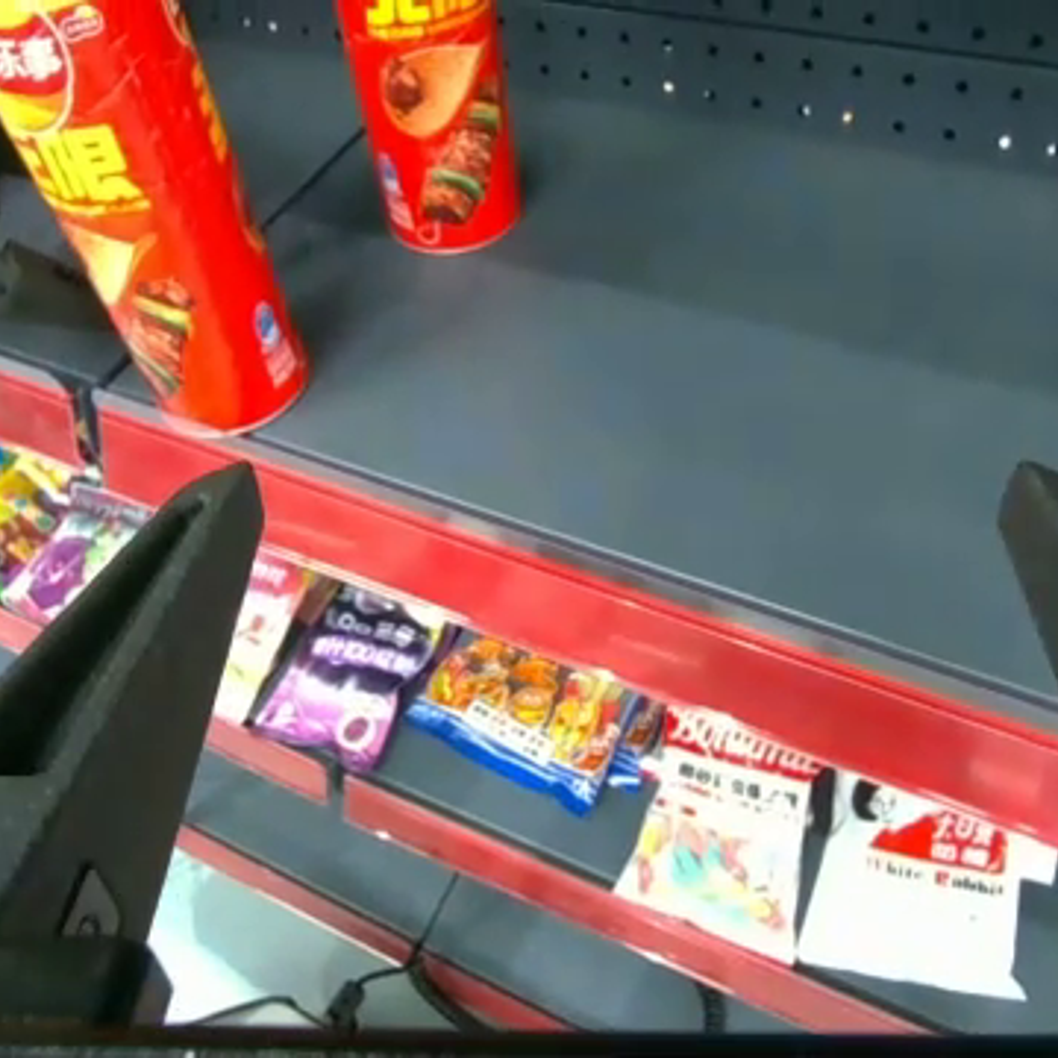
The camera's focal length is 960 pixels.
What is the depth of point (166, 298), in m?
0.334
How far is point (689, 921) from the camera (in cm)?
65.5
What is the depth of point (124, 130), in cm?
28.7
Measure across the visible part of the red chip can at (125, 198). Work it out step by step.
Actual size ≈ 6.1 cm
Edge pixels: (65, 232), (227, 141)
Size in pixels = √((227 - 65)² + (232 - 141)²) = 186 px
